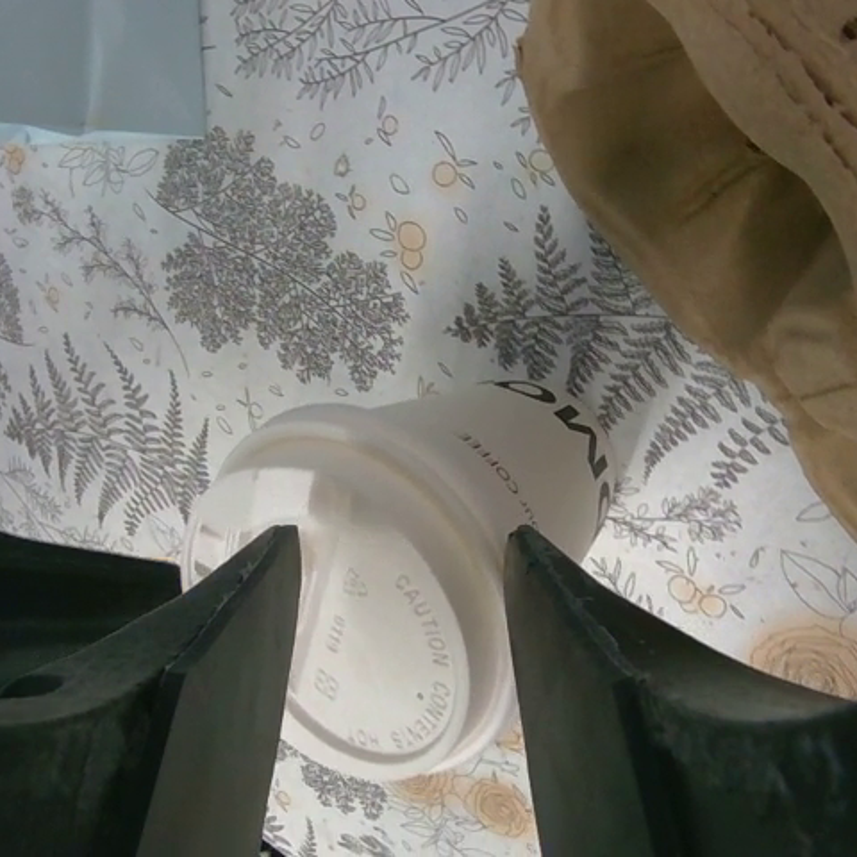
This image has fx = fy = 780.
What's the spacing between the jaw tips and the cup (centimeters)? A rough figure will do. 1cm
